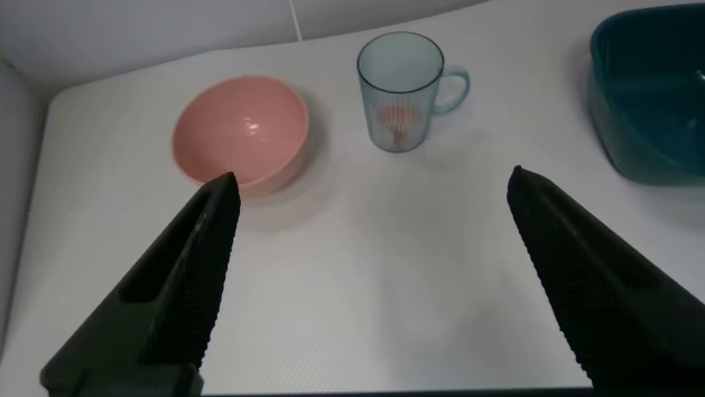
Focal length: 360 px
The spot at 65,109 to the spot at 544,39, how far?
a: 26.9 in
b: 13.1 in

a

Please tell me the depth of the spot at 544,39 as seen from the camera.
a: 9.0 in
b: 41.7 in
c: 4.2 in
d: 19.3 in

d

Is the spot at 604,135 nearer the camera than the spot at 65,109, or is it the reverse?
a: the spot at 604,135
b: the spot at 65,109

a

